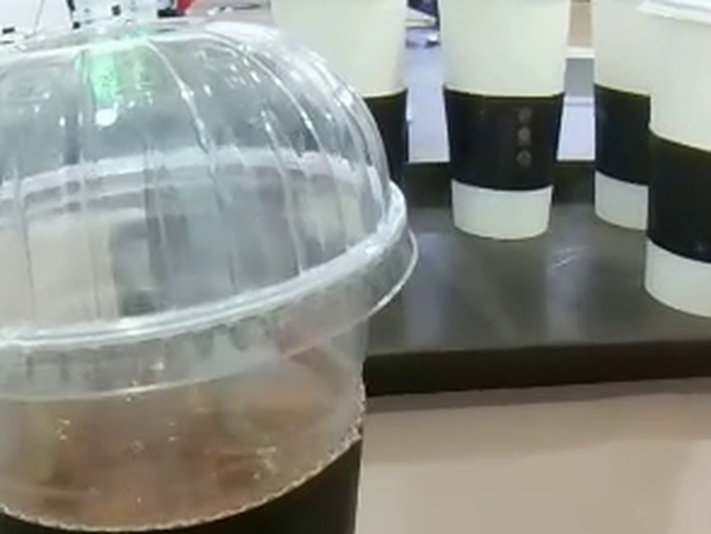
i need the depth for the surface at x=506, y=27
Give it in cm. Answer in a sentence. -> Looking through the camera, the surface at x=506, y=27 is about 49.6 cm away.
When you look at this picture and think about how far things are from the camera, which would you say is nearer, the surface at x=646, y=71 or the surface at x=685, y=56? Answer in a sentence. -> Between the surface at x=646, y=71 and the surface at x=685, y=56, the one that comes first in depth is the surface at x=685, y=56.
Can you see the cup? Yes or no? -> Yes
